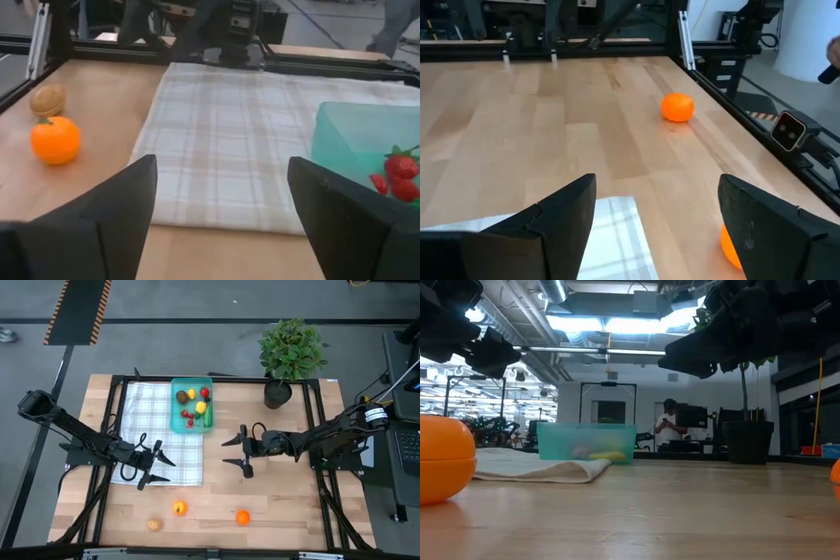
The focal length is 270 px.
How far to go forward till I'm level with the tupperware at 381,147, in millimetres?
Answer: 226 millimetres.
From the wrist camera, does the tupperware at 381,147 show up left or right of the gripper?
Answer: Right.
